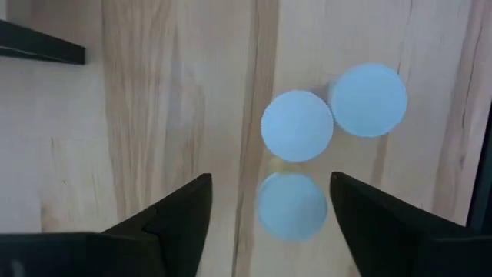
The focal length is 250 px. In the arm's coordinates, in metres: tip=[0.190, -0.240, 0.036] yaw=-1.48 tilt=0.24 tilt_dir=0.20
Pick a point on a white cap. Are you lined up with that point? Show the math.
White cap: at (297, 118)
Where the gripper would land: (271, 184)
Error right in the picture ≈ 0.009 m
Error up in the picture ≈ 0.029 m
Picture right, in the arm's axes = (cos(yaw), sin(yaw)) = (cos(-1.48), sin(-1.48)) = (0.091, -0.996)
Picture up, in the arm's axes = (-sin(yaw), cos(yaw)) = (0.996, 0.091)
Move = error right * picture right + error up * picture up = 0.009 * (0.091, -0.996) + 0.029 * (0.996, 0.091) = (0.030, -0.006) m
Target = tip + move = (0.190, -0.240) + (0.030, -0.006) = (0.220, -0.246) m
Distance to move = sqrt(0.030^2 + (-0.006)^2) = 0.031 m
Lined up (within 0.02 m)? 0.031 >= 0.02, so no
